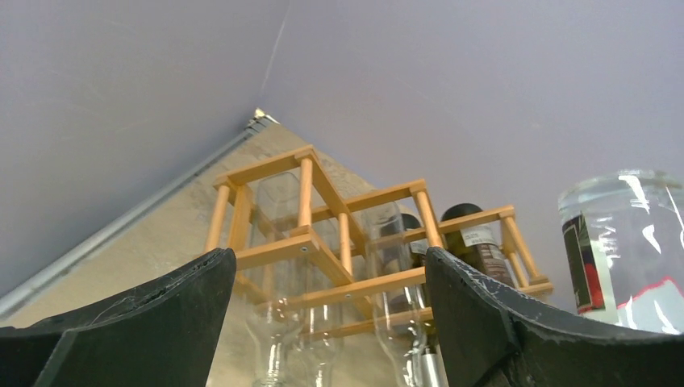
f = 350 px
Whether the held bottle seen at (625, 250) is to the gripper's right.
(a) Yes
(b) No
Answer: a
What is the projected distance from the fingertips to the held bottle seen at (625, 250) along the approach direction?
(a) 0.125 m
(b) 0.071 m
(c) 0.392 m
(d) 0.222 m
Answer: b
